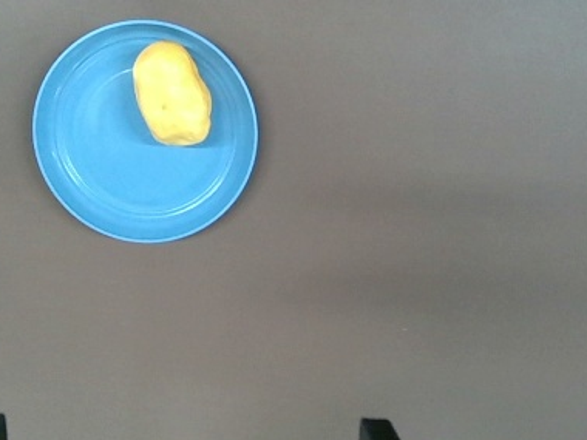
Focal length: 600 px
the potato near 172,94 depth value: 48 cm.
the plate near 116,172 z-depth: 54 cm.
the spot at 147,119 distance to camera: 50 cm.
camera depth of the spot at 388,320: 62 cm.
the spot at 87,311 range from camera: 58 cm.
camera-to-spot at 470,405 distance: 66 cm.
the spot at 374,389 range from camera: 64 cm.
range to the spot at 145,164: 54 cm.
